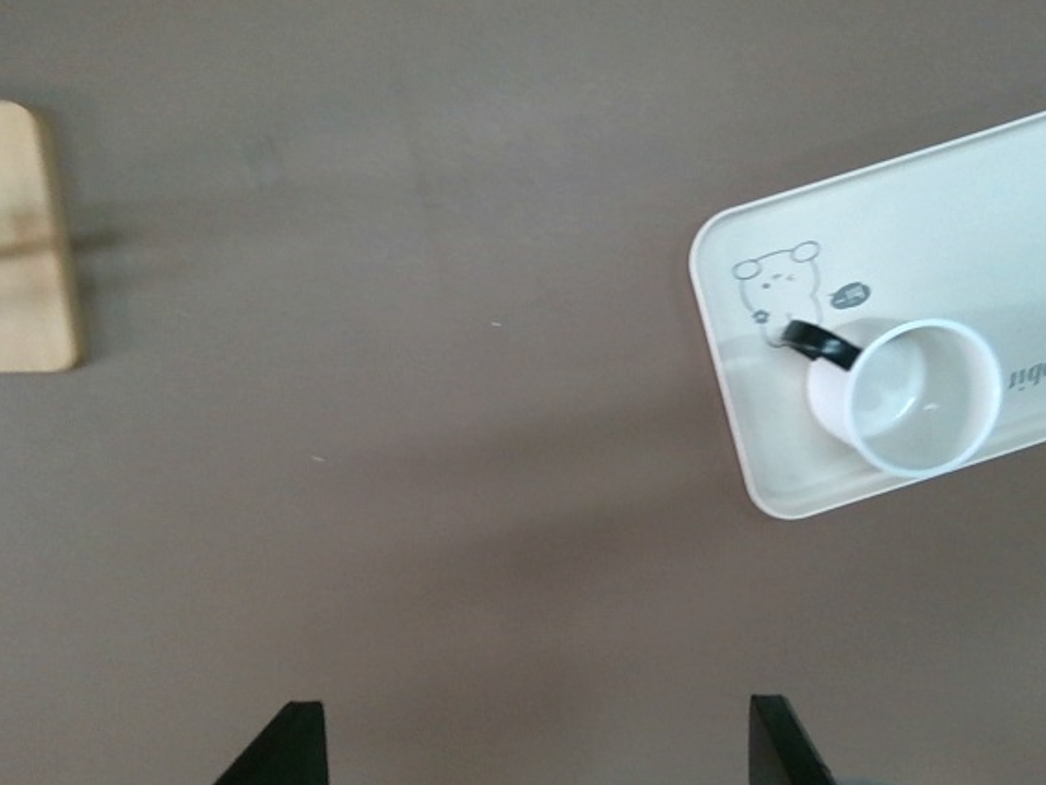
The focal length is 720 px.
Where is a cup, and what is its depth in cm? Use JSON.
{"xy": [911, 398], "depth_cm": 50.5}
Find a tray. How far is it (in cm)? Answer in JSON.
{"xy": [1008, 230], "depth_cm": 48.4}
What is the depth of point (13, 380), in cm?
46.3
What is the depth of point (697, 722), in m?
0.550
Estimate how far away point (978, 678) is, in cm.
55.8
